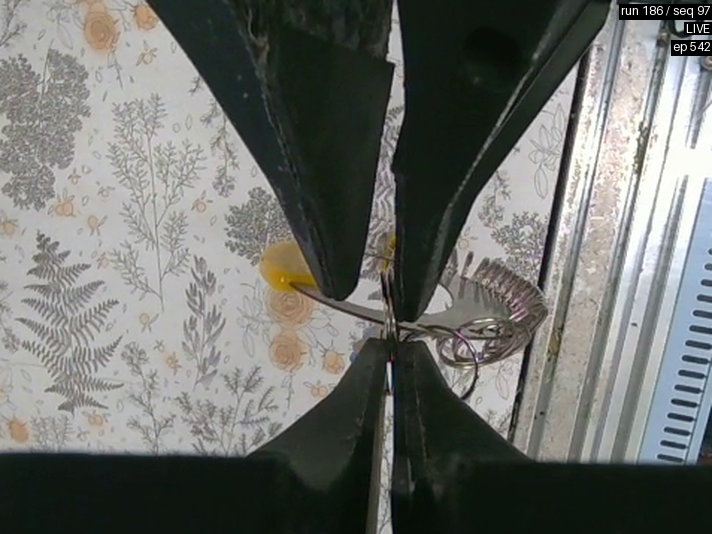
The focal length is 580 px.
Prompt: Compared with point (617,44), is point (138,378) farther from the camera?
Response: yep

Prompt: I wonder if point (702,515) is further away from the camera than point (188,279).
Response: nope

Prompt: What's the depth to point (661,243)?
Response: approximately 38.1 centimetres

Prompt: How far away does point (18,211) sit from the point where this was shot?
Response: approximately 50.1 centimetres

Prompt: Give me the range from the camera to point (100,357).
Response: approximately 50.4 centimetres

